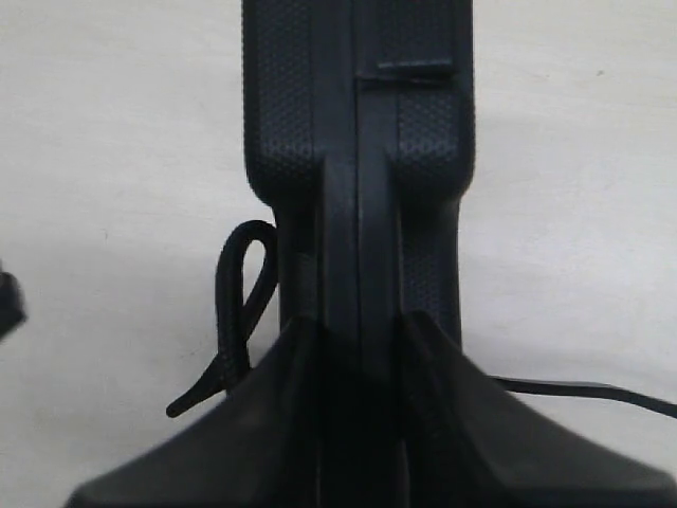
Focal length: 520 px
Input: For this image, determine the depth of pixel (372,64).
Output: That's 115 millimetres.
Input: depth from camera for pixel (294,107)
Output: 115 millimetres from the camera.
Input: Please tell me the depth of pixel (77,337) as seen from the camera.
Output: Depth: 343 millimetres.
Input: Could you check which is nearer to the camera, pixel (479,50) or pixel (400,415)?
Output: Pixel (400,415) is closer.
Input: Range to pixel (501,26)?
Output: Depth: 326 millimetres.
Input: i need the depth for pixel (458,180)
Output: The depth is 116 millimetres.
